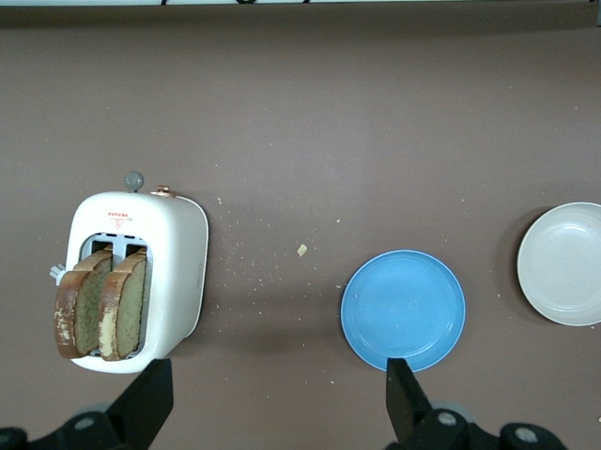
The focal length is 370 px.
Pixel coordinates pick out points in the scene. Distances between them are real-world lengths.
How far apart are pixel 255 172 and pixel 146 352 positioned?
0.308 meters

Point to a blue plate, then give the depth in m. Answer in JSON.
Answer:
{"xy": [404, 310], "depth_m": 0.594}

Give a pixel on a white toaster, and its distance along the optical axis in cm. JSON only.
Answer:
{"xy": [175, 272], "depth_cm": 44.8}

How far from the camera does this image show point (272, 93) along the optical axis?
0.586 meters

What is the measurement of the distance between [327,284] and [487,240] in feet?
0.898

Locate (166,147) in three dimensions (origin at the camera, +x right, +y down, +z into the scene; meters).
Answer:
(-0.223, -0.133, 0.589)

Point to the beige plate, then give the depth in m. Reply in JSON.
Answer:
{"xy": [563, 265], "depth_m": 0.586}

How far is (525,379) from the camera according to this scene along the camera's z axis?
1.979 feet

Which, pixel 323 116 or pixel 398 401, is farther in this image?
pixel 323 116

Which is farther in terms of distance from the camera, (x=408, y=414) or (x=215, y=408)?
(x=215, y=408)

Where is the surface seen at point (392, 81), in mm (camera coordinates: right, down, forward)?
(143, -240, 586)

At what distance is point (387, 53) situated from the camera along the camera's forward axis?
58.4 centimetres

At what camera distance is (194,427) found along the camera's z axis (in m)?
0.606

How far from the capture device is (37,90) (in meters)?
0.585

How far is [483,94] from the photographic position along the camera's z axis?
23.09 inches

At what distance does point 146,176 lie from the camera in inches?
23.26

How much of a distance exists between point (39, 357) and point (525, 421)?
2.690 feet

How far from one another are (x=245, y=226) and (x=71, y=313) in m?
0.284

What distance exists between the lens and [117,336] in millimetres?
374

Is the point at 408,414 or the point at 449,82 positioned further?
the point at 449,82
